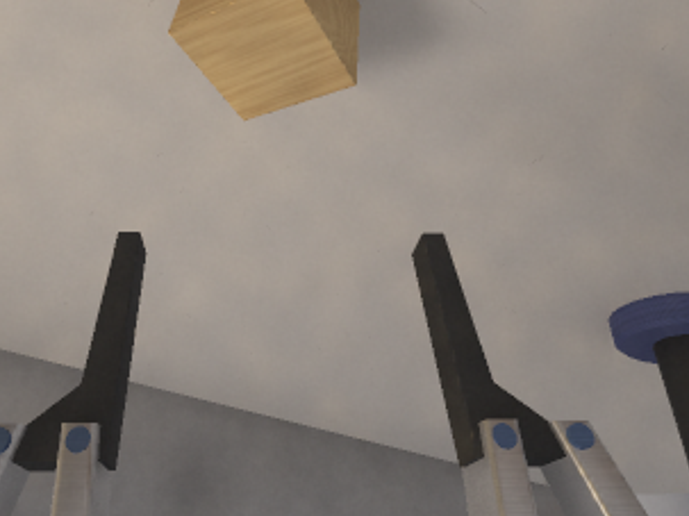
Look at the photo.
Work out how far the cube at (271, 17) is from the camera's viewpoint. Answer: Roughly 15 cm.
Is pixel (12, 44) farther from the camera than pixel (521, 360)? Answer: No.
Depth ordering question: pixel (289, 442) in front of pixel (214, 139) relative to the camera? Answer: No.
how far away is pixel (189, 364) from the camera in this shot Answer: 67 cm, roughly.
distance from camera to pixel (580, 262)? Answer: The depth is 38 cm.
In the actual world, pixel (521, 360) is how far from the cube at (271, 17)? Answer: Just about 46 cm.
